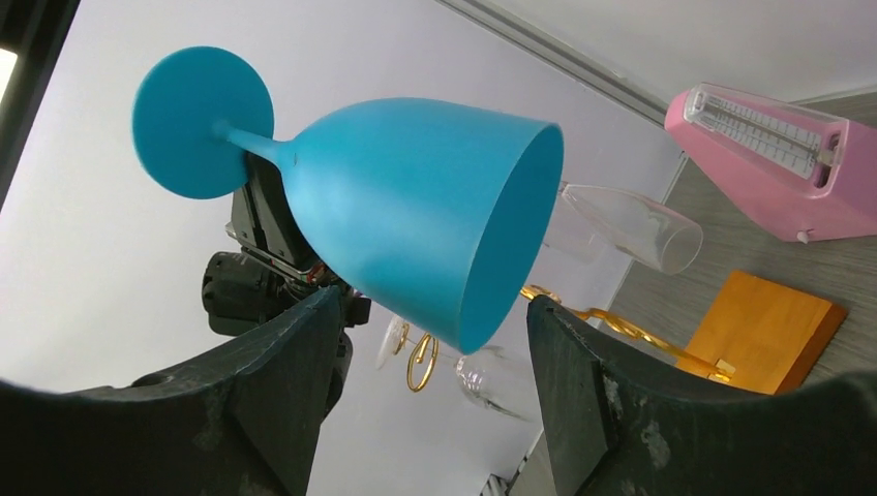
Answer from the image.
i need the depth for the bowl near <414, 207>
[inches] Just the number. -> 5.1
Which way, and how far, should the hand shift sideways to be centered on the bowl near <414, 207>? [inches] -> 0.2 to the left
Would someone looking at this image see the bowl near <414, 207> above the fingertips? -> yes
